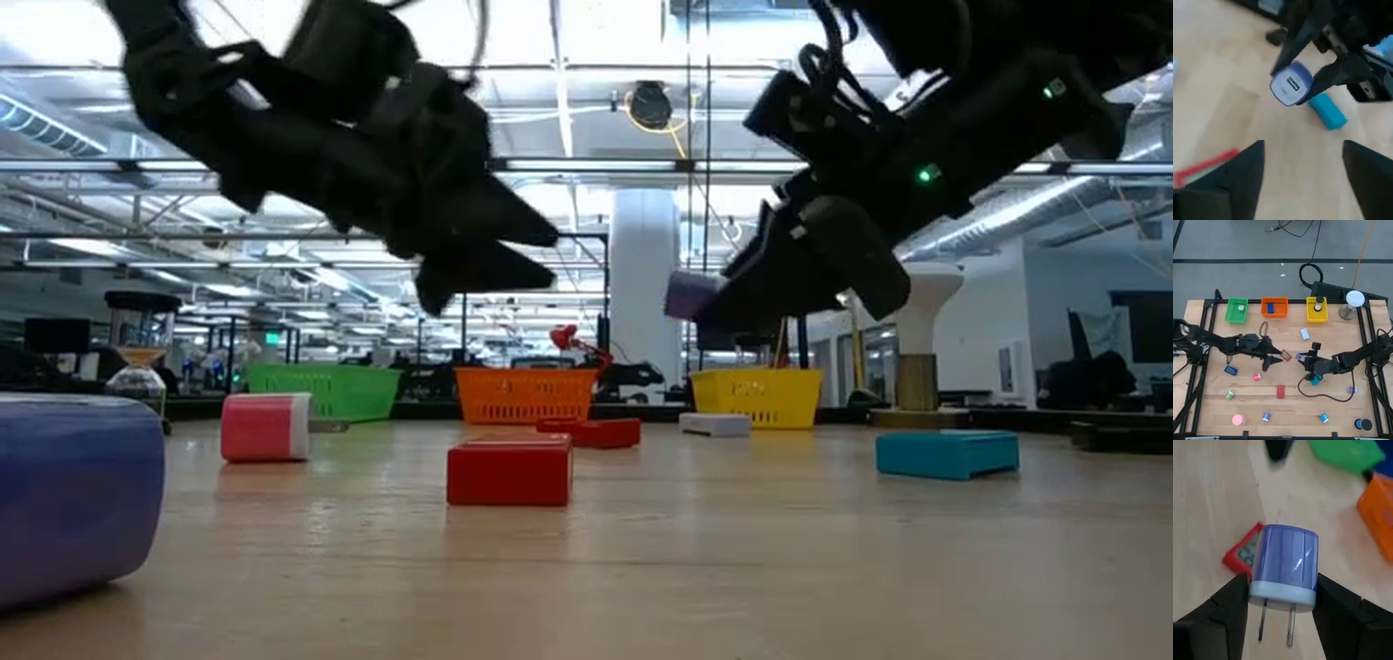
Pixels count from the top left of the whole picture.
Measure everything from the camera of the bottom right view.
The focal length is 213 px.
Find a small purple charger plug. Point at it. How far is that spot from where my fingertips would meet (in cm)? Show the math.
Where the fingertips would meet: at (1280, 582), depth ≈ 10.9 cm
Small purple charger plug: at (1285, 560), depth ≈ 8.9 cm
Forward = object depth − fingertip depth = 8.9 − 10.9 = -2.0 cm
Right of the fingertips ≈ 0.0 cm
Down from the fingertips ≈ -1.3 cm
Straight-line distance = √(forward² + right² + down²) = √((-2.0)² + 0.0² + (-1.3)²) = 2.4 cm
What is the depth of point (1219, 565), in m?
0.20
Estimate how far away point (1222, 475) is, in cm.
27.0
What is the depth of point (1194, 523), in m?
0.21
